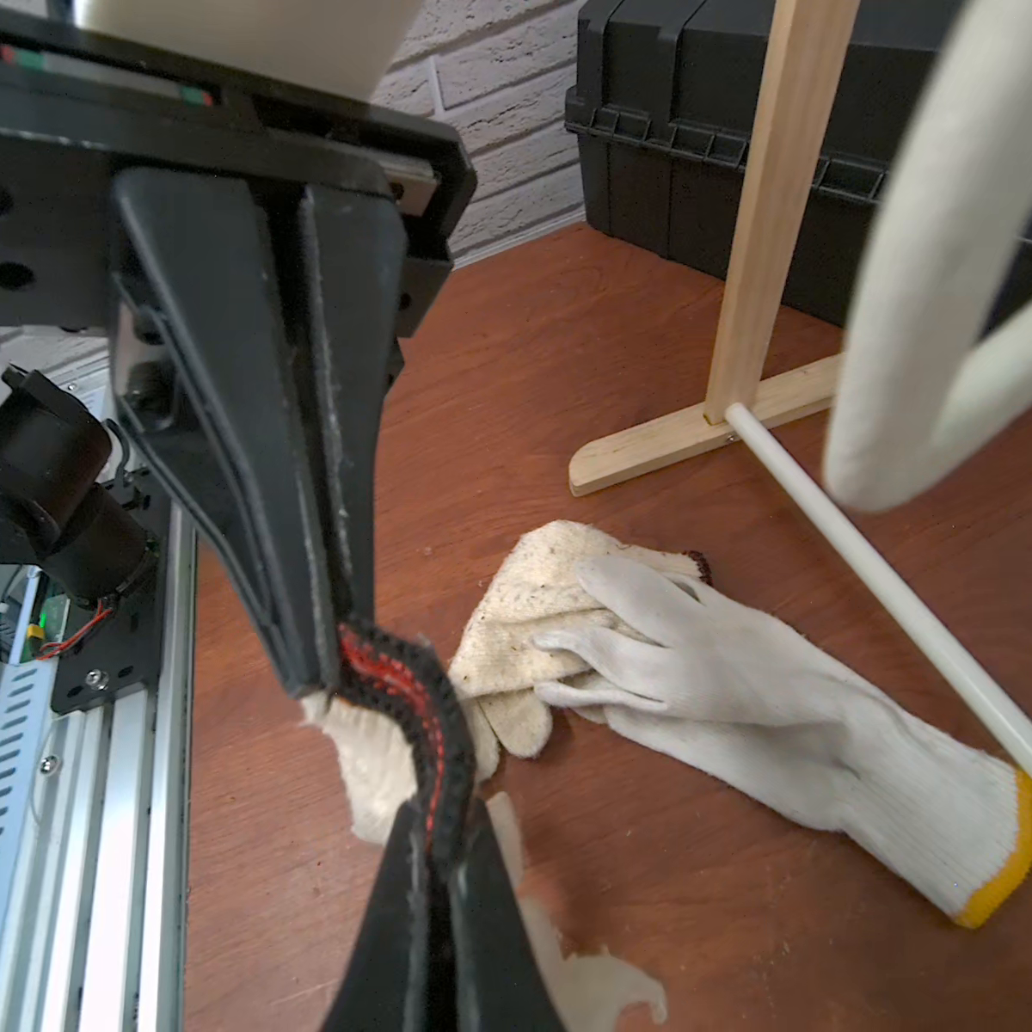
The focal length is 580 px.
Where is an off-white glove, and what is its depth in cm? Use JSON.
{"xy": [726, 693], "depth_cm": 26.8}
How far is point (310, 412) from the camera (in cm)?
10.9
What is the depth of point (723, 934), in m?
0.236
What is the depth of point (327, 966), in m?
0.263
